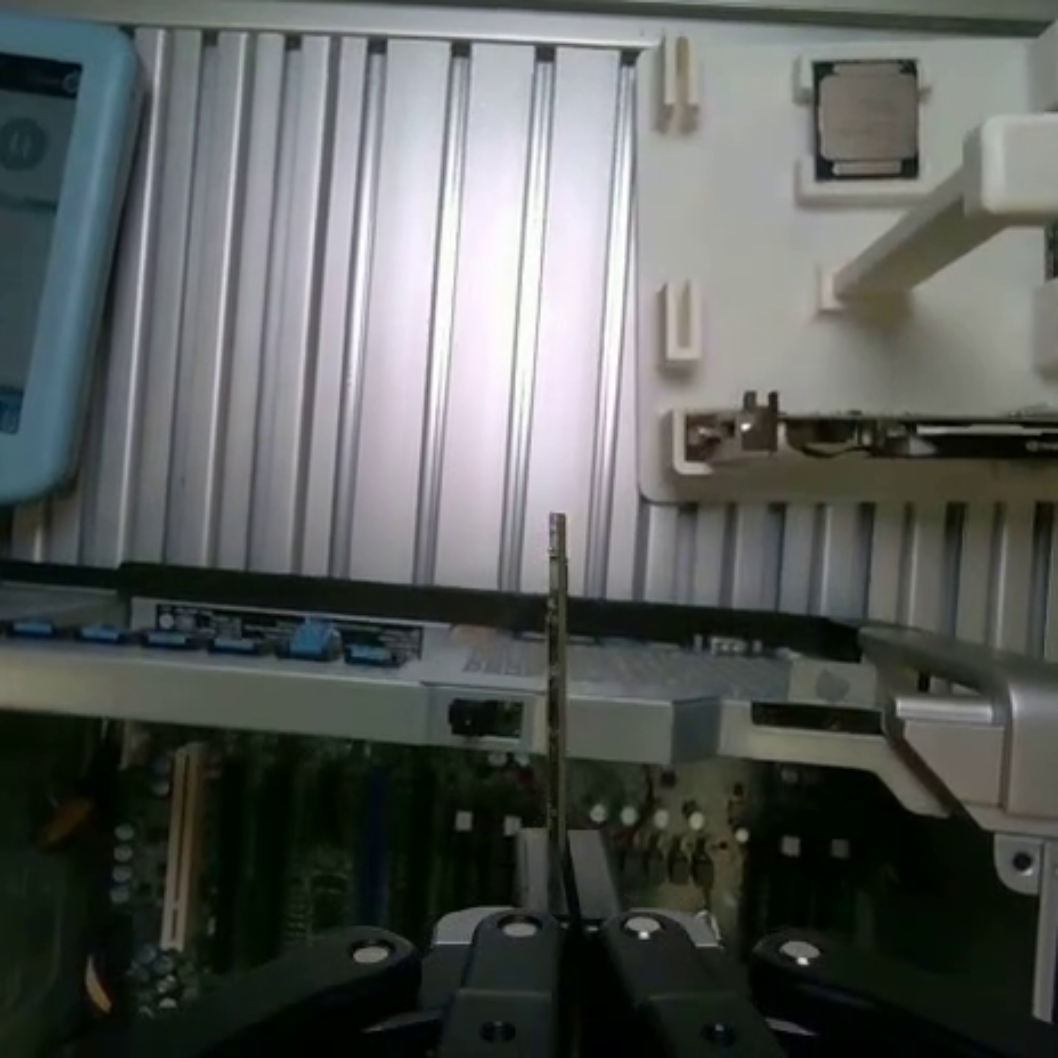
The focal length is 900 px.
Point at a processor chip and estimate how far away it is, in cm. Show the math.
Pixel: (865, 106)
Edge pixels: (867, 62), (867, 178)
Apparent span = 178 - 62 = 116 px
Actual span ~ 5.3 cm
Depth = focal length * actual span / apparent span = 900 * 5.3 / 116 = 41.1 cm
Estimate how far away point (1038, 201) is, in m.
0.255
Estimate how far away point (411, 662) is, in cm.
27.7
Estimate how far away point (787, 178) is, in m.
0.401
